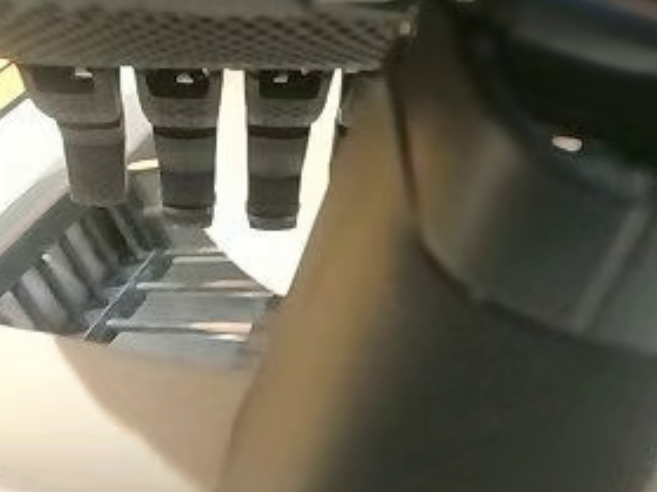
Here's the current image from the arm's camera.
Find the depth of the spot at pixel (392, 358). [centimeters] The depth is 6.5 cm.
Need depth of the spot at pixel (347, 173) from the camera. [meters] Roughly 0.066 m.
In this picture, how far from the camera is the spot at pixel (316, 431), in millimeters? Depth: 72 mm.
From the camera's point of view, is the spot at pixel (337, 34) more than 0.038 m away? Yes
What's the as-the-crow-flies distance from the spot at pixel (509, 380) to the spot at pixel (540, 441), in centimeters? Close to 0.8 cm.
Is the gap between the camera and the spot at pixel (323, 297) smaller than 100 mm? Yes
